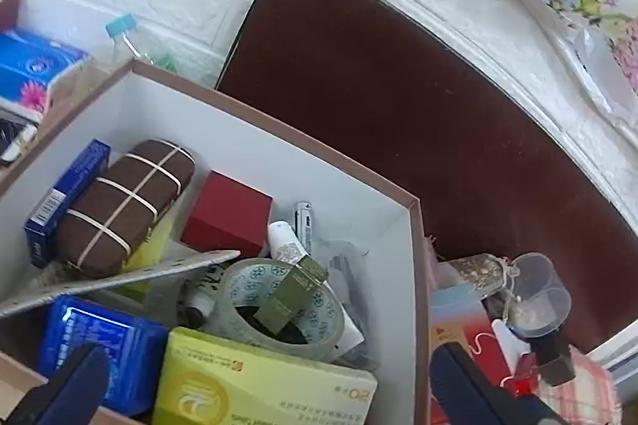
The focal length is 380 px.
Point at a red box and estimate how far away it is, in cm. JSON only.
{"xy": [231, 214], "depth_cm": 33.9}
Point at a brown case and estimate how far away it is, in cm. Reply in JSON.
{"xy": [110, 220], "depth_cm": 26.7}
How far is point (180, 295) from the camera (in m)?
0.267
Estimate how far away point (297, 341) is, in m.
0.274
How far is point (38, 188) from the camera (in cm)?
23.8
